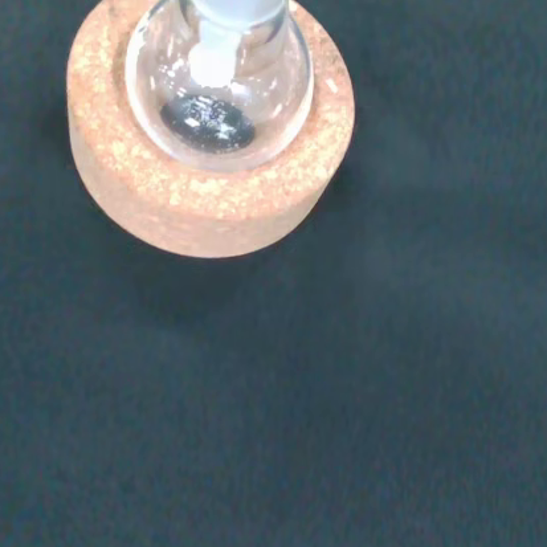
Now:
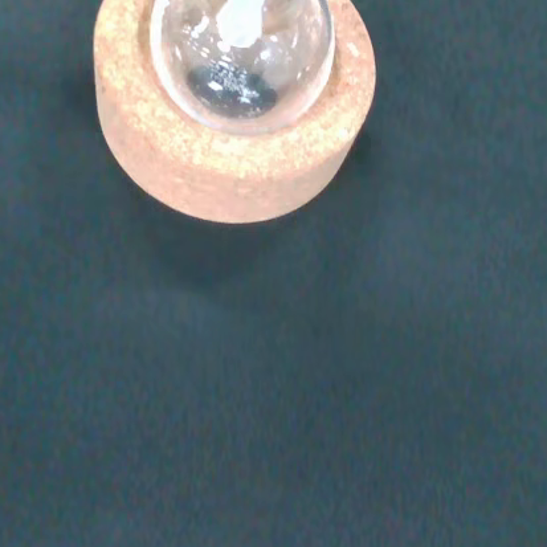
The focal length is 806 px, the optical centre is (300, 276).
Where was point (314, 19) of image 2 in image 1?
[293, 54]
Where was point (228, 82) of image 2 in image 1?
[206, 117]
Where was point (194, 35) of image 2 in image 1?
[170, 74]
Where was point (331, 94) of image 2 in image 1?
[310, 131]
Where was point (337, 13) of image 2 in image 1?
[315, 49]
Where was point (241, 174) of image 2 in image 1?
[219, 214]
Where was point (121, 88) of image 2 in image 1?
[95, 127]
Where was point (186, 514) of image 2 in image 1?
out of view
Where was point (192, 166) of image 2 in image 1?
[169, 206]
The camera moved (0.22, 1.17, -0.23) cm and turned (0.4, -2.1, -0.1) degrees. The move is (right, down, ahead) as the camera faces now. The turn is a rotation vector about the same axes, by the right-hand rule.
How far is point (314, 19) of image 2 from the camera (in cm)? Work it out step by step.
Same point in image 1: (293, 54)
Lens distortion: small
Without the rotation = (293, 54) rotated by (-0.4, 2.1, 0.1) degrees = (323, 60)
Shift in y = 60 − 19 = 41 px
Pixels from centre = 60 − 276 = -216 px
Depth = (focal length × move down − pixels from centre × move ahead) ÷ shift = (806 × 1.17 − (-216) × (-0.23)) ÷ 41 = (943.02 − 49.68) ÷ 41 = 893.34 ÷ 41 = 21.8 cm
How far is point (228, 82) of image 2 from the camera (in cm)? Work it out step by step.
Same point in image 1: (206, 117)
Lens distortion: small
Without the rotation = (206, 117) rotated by (-0.4, 2.1, 0.1) degrees = (236, 123)
Shift in y = 123 − 82 = 41 px
Pixels from centre = 123 − 276 = -153 px
Depth = (focal length × move down − pixels from centre × move ahead) ÷ shift = (806 × 1.17 − (-153) × (-0.23)) ÷ 41 = (943.02 − 35.19) ÷ 41 = 907.83 ÷ 41 = 22.1 cm
